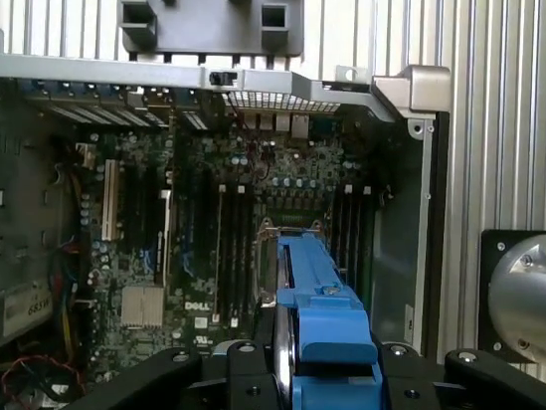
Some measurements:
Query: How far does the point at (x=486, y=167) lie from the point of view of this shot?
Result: 47.2 cm or so.
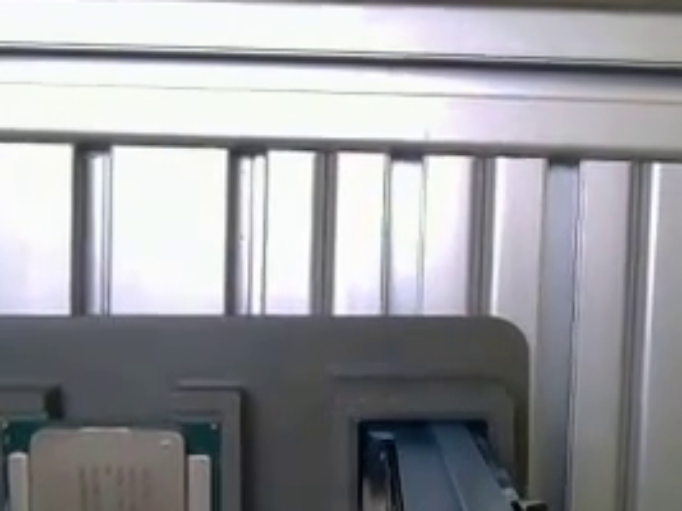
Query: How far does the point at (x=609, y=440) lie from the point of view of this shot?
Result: 25.6 cm or so.
